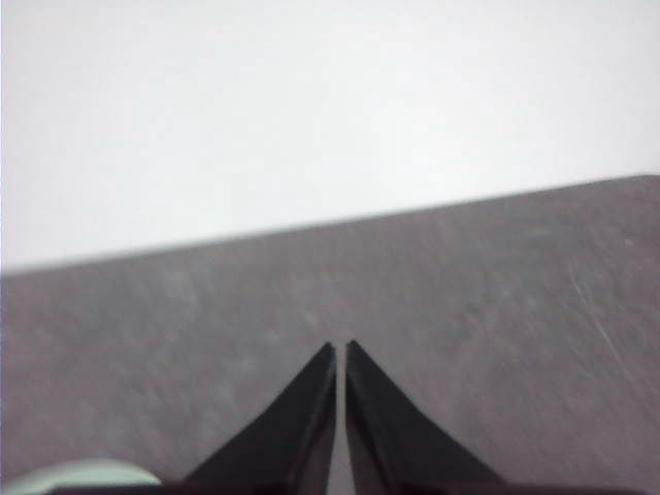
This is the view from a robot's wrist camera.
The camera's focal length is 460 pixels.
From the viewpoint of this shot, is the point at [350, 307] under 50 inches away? Yes
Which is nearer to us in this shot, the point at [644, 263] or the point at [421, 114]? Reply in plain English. Closer: the point at [644, 263]
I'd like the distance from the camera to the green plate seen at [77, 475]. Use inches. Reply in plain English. That's 12.8 inches.
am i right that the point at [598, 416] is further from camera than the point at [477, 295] No
